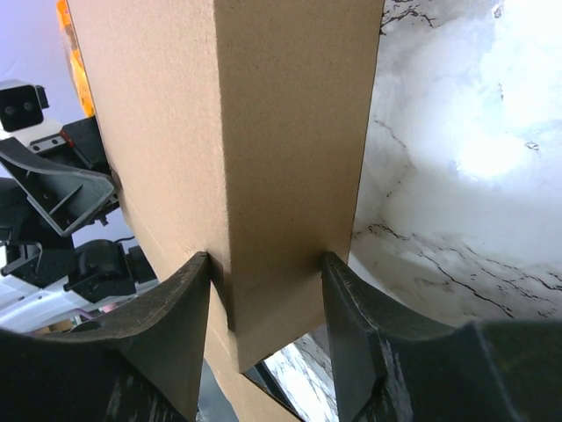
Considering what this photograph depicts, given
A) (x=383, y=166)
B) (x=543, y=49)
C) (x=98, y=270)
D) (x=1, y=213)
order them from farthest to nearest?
(x=98, y=270), (x=1, y=213), (x=383, y=166), (x=543, y=49)

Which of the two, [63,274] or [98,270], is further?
[98,270]

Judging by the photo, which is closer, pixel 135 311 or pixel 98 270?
pixel 135 311

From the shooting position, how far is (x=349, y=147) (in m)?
0.128

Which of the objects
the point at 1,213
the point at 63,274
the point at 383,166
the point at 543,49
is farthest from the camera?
the point at 63,274

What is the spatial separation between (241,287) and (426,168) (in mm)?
75

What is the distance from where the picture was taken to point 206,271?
0.421 feet

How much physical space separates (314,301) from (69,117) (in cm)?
70.5

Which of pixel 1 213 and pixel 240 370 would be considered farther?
pixel 1 213

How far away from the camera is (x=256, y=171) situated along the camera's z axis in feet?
0.348

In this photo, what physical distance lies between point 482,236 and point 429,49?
5.7cm

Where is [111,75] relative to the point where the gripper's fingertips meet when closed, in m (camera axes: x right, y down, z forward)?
(-0.095, -0.101, 0.052)

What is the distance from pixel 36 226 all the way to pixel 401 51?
1.445ft

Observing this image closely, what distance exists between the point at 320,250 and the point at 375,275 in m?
0.027

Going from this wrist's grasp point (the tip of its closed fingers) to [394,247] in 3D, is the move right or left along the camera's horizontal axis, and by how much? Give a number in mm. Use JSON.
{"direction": "right", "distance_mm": 49}

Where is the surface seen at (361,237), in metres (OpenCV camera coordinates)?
(0.034, 0.011, 0.149)

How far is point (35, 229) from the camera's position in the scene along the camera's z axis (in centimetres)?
39.9

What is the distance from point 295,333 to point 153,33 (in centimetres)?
13.7

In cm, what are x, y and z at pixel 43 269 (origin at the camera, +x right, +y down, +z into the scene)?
(-30.5, 7.2, 43.3)

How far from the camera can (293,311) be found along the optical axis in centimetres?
15.3

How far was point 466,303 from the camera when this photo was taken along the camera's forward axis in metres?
0.112

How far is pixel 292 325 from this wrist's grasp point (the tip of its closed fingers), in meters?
0.035

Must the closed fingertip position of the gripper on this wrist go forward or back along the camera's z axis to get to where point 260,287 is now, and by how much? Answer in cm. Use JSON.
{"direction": "back", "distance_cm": 1.8}

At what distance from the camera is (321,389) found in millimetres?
223

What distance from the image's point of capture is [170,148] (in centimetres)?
13.9

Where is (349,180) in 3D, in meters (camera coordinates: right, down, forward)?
(0.026, -0.013, 0.136)

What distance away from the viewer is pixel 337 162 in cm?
12.7
